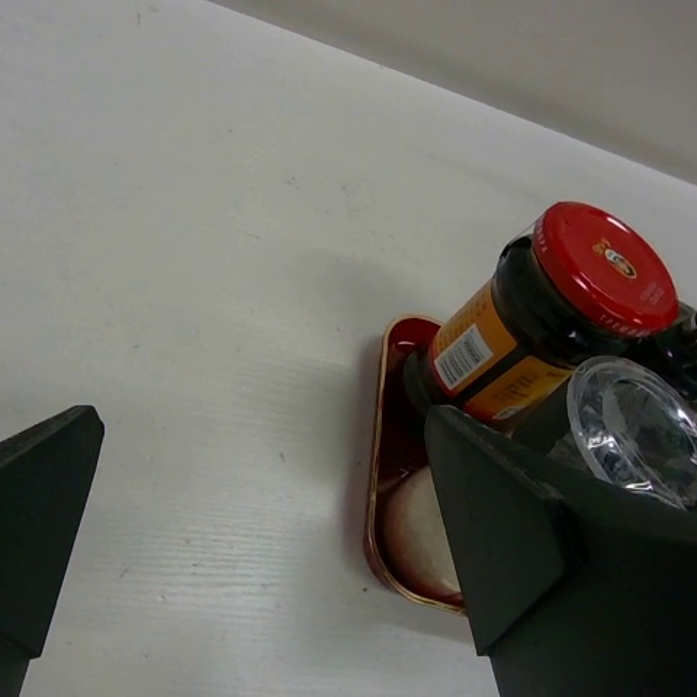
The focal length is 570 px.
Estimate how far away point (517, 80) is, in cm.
58.8
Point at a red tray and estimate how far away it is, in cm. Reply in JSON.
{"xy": [400, 453], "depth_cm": 30.1}
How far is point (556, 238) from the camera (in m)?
0.221
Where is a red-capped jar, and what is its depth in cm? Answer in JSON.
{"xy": [581, 286], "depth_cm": 21.1}
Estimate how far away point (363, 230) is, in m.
0.401
